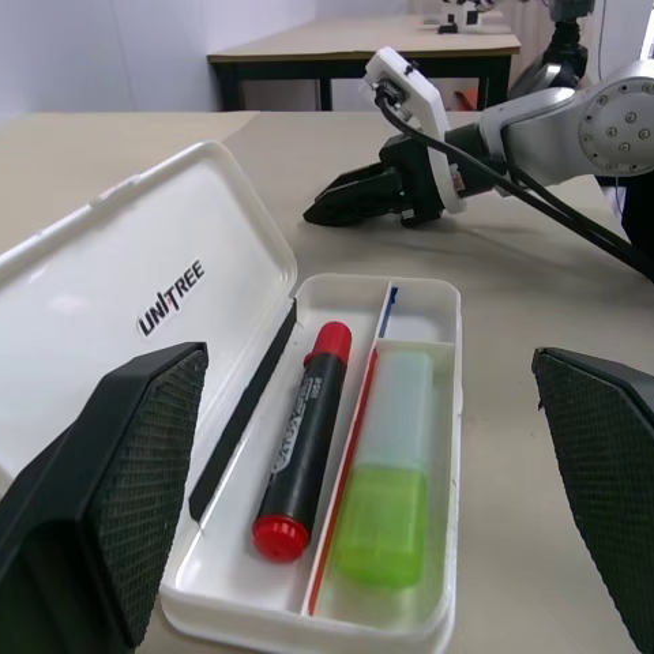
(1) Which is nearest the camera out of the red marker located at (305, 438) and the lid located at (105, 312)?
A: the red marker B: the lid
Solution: B: the lid
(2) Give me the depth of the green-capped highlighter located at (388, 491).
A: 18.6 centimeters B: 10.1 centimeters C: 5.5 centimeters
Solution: A: 18.6 centimeters
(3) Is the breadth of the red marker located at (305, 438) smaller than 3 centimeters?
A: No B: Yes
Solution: B: Yes
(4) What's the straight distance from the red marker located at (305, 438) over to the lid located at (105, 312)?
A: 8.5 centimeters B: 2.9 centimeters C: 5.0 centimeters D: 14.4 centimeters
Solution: A: 8.5 centimeters
